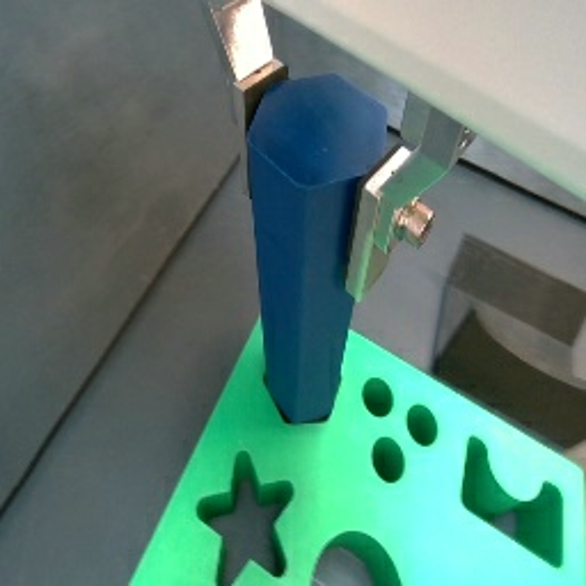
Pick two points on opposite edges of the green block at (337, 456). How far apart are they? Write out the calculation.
Real size ≈ 24.1 cm
Endpoints: (193, 456), (559, 456)
Apparent size = 559 - 193 = 366 px
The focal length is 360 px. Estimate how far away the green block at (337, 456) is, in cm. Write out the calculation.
Distance from the camera = focal length · real size / apparent size = 360 · 24.1 / 366 = 23.7 cm
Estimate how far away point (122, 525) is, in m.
0.243
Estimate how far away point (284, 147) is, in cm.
12.4
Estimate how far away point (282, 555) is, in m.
0.207
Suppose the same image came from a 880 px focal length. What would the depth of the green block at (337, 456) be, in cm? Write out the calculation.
Distance from the camera = focal length · real size / apparent size = 880 · 24.1 / 366 = 57.9 cm
